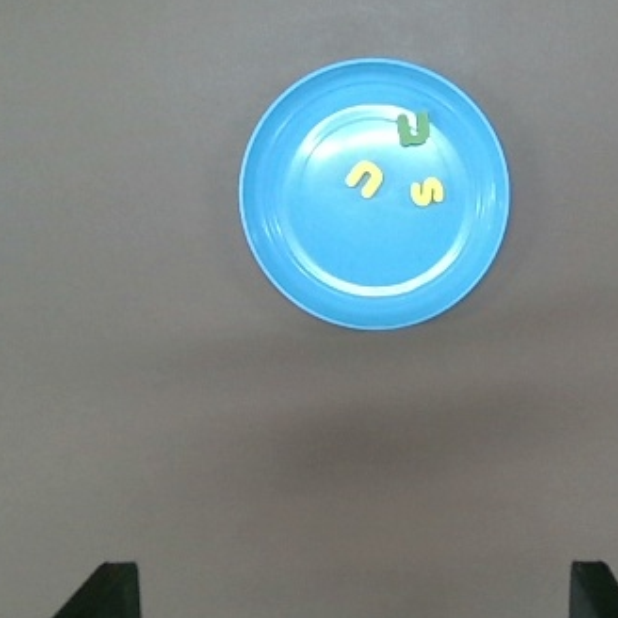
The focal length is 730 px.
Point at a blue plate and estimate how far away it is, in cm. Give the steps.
Position in the image: (343, 266)
Edge pixels: (374, 59), (374, 330)
Size in the image = 330 - 59 = 271 px
True size ≈ 19.8 cm
Distance from the camera = focal length · true size / size in the image = 730 · 19.8 / 271 = 53.3 cm
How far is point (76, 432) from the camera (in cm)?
58.6
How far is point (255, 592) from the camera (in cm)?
61.4
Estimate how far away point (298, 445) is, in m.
0.592
